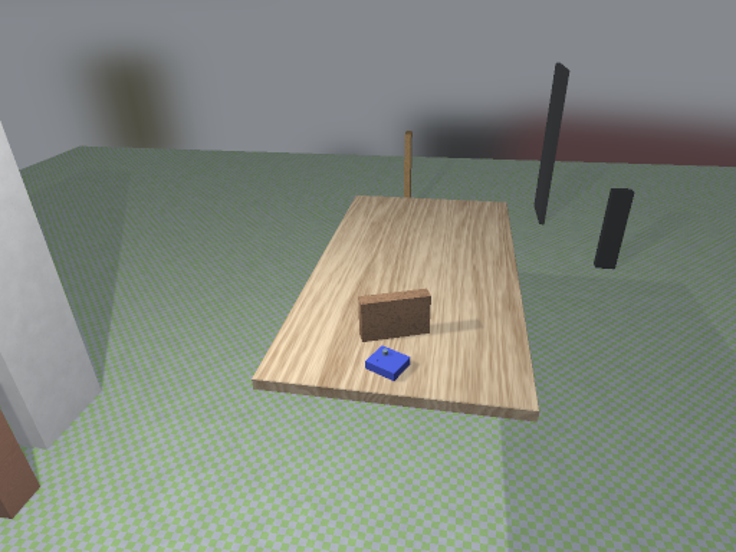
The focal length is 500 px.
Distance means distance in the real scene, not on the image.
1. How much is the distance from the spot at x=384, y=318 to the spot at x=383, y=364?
~11 cm.
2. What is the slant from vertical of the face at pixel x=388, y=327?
~0 deg.
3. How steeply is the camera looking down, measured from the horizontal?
~30 deg.
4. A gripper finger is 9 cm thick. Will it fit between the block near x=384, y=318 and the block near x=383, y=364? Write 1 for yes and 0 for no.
0
